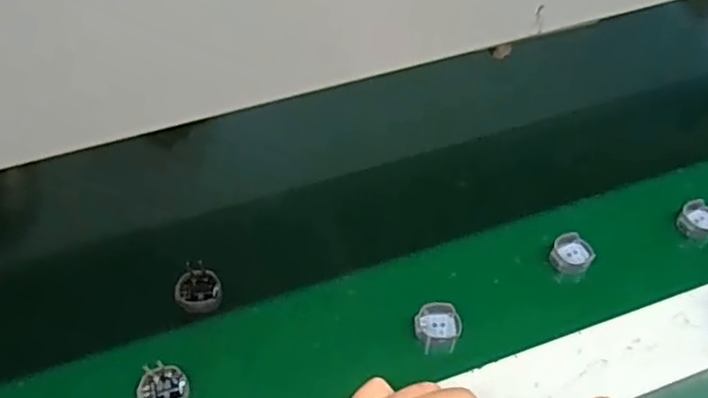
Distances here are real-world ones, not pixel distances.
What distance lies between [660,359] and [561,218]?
123 mm

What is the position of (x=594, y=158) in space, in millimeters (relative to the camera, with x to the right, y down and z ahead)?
(366, -61, 987)

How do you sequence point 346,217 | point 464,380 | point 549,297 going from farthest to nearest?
point 346,217 > point 549,297 > point 464,380

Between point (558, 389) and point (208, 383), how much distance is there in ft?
0.699

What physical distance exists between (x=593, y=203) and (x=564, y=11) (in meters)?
0.312

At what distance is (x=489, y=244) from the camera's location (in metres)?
0.457

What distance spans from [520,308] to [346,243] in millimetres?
493

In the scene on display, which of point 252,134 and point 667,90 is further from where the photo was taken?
point 667,90

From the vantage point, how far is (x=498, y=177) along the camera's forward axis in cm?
95.9

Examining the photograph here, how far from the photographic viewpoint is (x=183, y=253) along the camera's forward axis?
804mm

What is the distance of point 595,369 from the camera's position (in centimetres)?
39.4

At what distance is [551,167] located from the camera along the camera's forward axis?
0.984 m

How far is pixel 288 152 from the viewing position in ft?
2.715

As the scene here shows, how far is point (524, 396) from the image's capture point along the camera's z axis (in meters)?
0.386

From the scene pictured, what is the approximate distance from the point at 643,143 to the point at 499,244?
0.639 metres

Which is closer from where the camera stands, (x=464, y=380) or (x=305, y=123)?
(x=464, y=380)

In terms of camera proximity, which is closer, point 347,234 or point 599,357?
point 599,357

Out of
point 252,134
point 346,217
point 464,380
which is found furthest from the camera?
point 346,217

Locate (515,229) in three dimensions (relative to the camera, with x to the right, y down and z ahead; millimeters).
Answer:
(117, 22, 471)

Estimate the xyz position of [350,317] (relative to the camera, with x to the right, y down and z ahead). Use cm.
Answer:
(-0.2, 7.7, 42.0)

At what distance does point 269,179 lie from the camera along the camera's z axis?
2.715ft

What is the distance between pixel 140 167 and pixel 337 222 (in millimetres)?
288

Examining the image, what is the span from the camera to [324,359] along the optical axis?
1.362 feet
